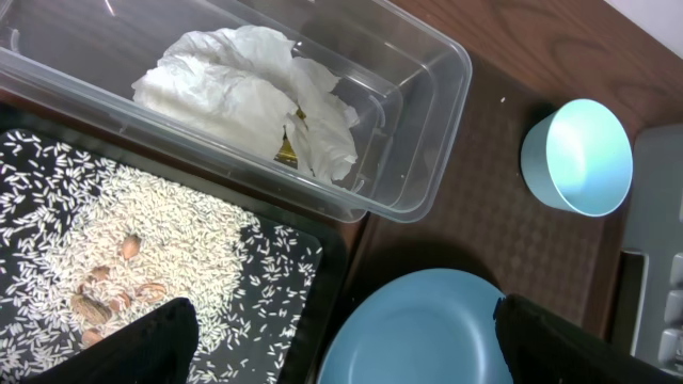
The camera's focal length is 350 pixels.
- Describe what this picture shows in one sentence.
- A view from above shows a black tray of rice with some brown nut-like pieces, a clear plastic bin holding crumpled white tissue, a blue dish, a light blue cup and part of a grey object, with dark gripper fingers at the bottom edge.
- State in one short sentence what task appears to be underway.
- The gripper seems to be sorting or picking out items from rice scattered on a black tray.
- How far is point (381, 338) from me, looking through this camera? Tell me briefly.
- Maybe 305 millimeters.
- distance camera the tub located at (428, 117)
Tell me briefly.
- It's roughly 270 millimeters from the lens.
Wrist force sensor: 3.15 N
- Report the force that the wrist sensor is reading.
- The wrist force sensor reads 3.15 N.
- what depth is the rice located at (160, 235) at
Tell me briefly.
- Estimated at 261 millimeters.
- Am I right that point (181, 308) is closer to the camera than the black tray located at (315, 251), or not? Answer yes or no.
- Yes
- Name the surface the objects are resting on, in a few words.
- A dark brown wood-look tabletop.
